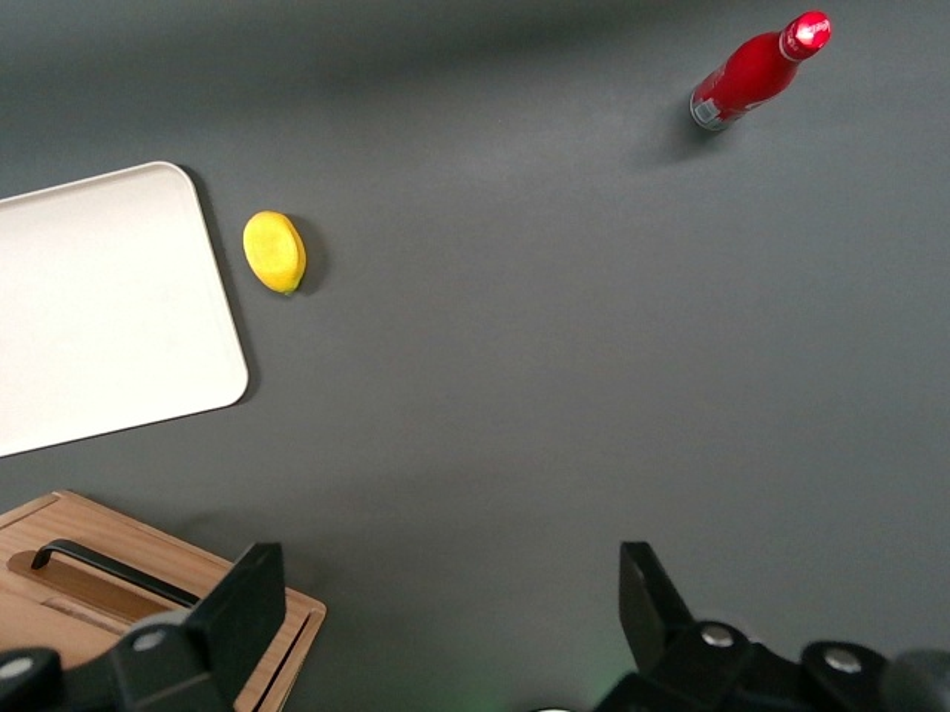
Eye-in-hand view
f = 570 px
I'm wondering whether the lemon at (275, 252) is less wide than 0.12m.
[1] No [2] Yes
[2]
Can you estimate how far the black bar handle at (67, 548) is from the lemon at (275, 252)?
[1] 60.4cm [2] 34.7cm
[2]
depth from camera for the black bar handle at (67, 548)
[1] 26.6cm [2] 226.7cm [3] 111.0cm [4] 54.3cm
[4]
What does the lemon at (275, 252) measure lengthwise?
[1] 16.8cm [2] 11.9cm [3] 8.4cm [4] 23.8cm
[3]
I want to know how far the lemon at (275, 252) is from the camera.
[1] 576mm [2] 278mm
[1]
